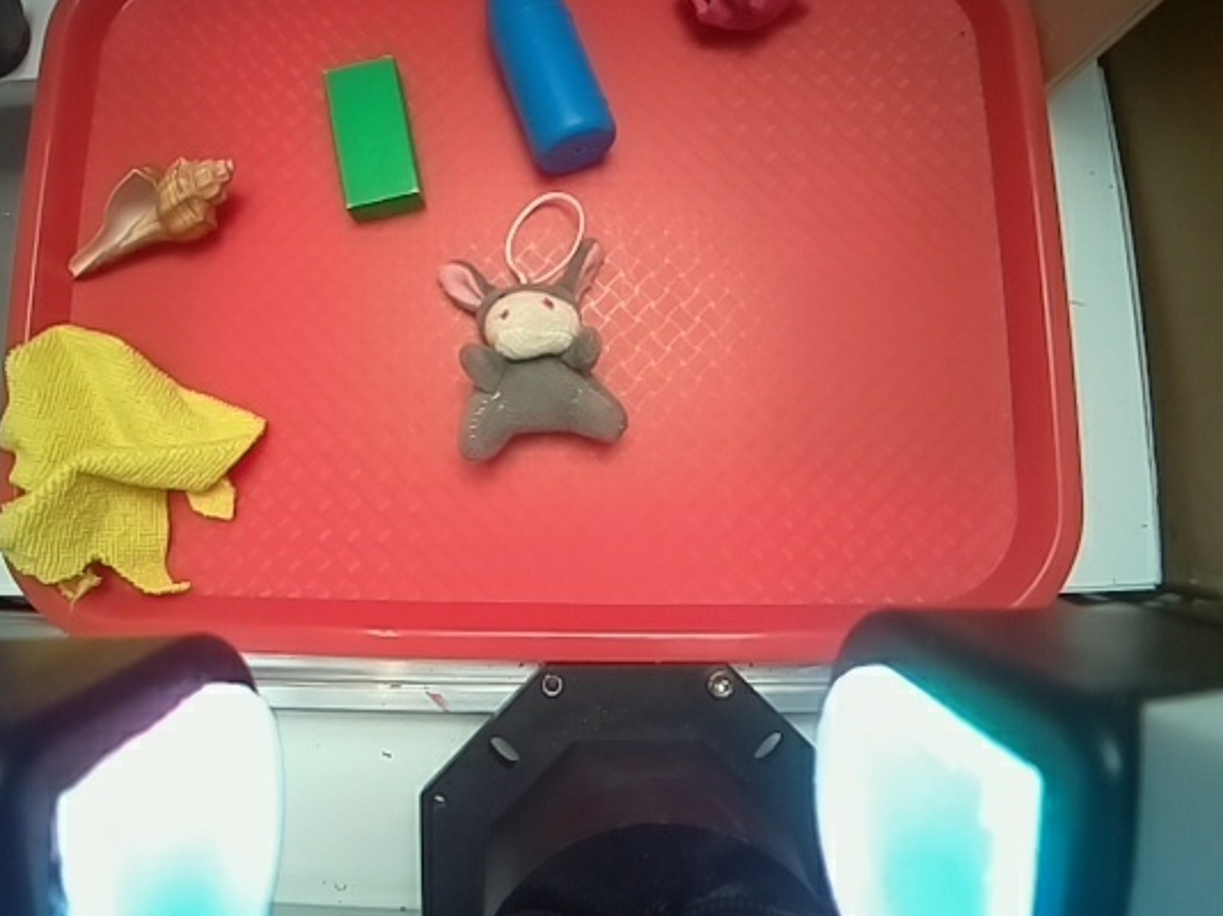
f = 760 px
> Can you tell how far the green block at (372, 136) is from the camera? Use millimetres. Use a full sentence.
The camera is separated from the green block at (372, 136) by 298 mm.
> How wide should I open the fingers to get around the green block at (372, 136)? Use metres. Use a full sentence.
The true width of the green block at (372, 136) is 0.030 m.
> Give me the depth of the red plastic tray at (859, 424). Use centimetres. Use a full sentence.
Along the camera's viewing axis, the red plastic tray at (859, 424) is 29.9 cm out.
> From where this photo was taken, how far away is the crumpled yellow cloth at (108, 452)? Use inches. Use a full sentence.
In camera coordinates, the crumpled yellow cloth at (108, 452) has a depth of 10.9 in.
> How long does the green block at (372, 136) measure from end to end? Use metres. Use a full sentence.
The object referred to as the green block at (372, 136) is roughly 0.063 m long.
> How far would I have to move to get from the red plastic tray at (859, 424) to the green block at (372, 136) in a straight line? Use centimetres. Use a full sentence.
In the real scene, the red plastic tray at (859, 424) and the green block at (372, 136) are separated by 22.6 cm, point to point.
